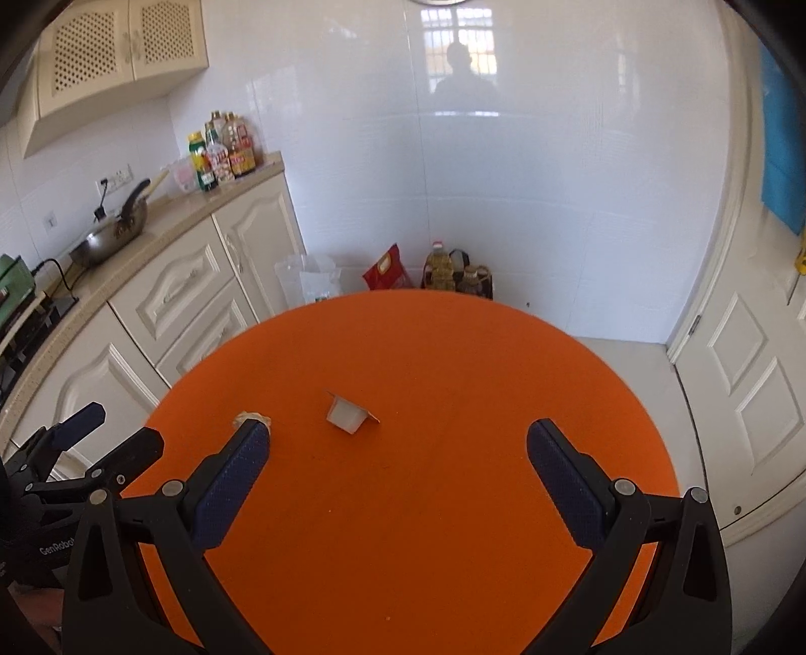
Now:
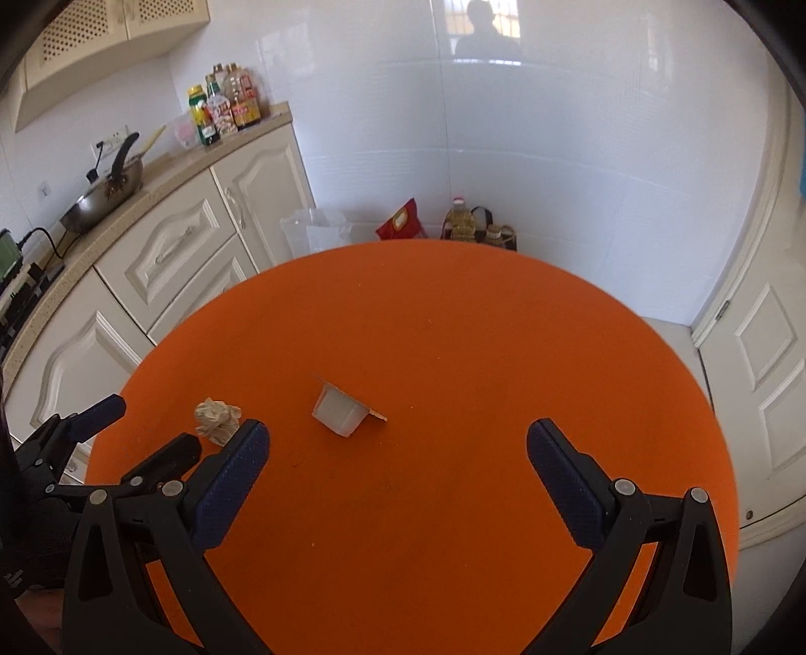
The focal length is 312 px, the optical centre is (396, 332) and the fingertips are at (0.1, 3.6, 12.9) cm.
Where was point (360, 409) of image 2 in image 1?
[361, 413]
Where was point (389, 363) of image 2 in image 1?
[381, 383]
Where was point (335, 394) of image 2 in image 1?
[343, 404]
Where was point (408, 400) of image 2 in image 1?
[395, 408]
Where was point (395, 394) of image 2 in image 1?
[385, 404]
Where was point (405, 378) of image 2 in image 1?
[392, 393]
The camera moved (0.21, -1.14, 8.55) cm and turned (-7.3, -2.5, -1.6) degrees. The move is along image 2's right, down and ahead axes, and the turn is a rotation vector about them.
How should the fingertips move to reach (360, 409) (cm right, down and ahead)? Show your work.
Match in image 1: (361, 413)
Lens distortion: small
With the camera's turn undone = (361, 413) rotated by (7.3, 2.5, 1.6) degrees = (374, 371)
Shift in y = 371 - 409 = -38 px
Pixels from centre = 371 - 332 = 39 px
Depth = (focal length * move down - pixels from centre * move ahead) / shift = (312 * (-1.14) - 39 * 8.55) / (-38) = (-355.68 - 333.45) / (-38) = -689.13 / (-38) = 18.1 cm
Right of the camera = (x - centre x) * depth / focal length = (360 - 396) * 18.1 / 312 = -2.1 cm
Down from the camera = (y - centre y) * depth / focal length = (409 - 332) * 18.1 / 312 = 4.5 cm
Offset = (right, down, depth) - fingertips = (-2.1, 4.5, 18.1) - (0.1, 3.6, 12.9) = (-2.2, 0.9, 5.2) cm
Would closing now pinch that exact spot? no
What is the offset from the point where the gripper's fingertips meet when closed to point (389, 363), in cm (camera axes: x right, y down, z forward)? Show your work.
Match in image 1: (381, 383)
Lens distortion: small
With the camera's turn undone = (381, 383) rotated by (7.3, 2.5, 1.6) degrees = (394, 343)
Shift in y = 343 - 363 = -20 px
Pixels from centre = 343 - 332 = 11 px
Depth = (focal length * move down - pixels from centre * move ahead) / shift = (312 * (-1.14) - 11 * 8.55) / (-20) = (-355.68 - 94.05) / (-20) = -449.73 / (-20) = 22.5 cm
Right of the camera = (x - centre x) * depth / focal length = (389 - 396) * 22.5 / 312 = -0.5 cm
Down from the camera = (y - centre y) * depth / focal length = (363 - 332) * 22.5 / 312 = 2.2 cm
Offset = (right, down, depth) - fingertips = (-0.5, 2.2, 22.5) - (0.1, 3.6, 12.9) = (-0.6, -1.4, 9.6) cm
Would closing now pinch that exact spot? no
